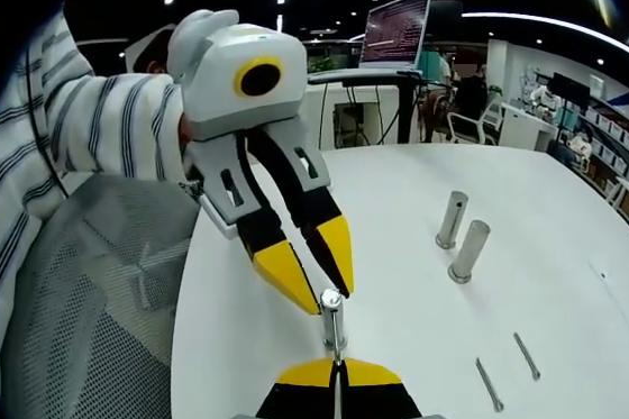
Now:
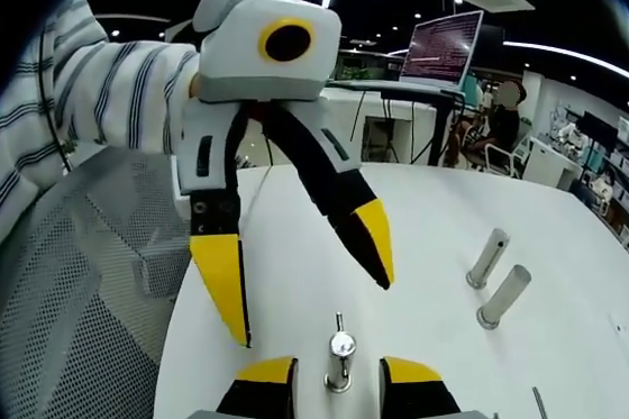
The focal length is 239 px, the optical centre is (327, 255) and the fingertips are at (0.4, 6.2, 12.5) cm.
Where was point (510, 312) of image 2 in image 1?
[478, 264]
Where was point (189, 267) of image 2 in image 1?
[183, 277]
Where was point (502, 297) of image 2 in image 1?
[468, 251]
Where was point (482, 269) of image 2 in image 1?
[448, 229]
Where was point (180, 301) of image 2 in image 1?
[179, 310]
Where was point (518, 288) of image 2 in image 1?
[480, 240]
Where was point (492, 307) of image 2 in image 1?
[461, 262]
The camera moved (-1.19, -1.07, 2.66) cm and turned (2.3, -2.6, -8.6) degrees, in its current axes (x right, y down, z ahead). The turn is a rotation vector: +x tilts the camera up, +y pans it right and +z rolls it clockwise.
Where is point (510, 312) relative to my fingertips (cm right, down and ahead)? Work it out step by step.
Same point in image 1: (478, 264)
Lens distortion: too large to triangulate
Depth by eye ≈ 18.7 cm
Right of the camera ≈ 18.8 cm
Down from the camera ≈ 5.9 cm
Offset = (right, down, depth) - fingertips = (18.8, 5.9, 18.7) - (0.4, 6.2, 12.5) = (18.4, -0.3, 6.2) cm
Between the fingers? no
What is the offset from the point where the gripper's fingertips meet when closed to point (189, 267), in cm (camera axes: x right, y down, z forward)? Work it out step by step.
Same point in image 1: (183, 277)
Lens distortion: too large to triangulate
Depth by eye ≈ 22.9 cm
Right of the camera ≈ -15.1 cm
Down from the camera ≈ 1.4 cm
Offset = (right, down, depth) - fingertips = (-15.1, 1.4, 22.9) - (0.4, 6.2, 12.5) = (-15.5, -4.8, 10.4) cm
Between the fingers? no
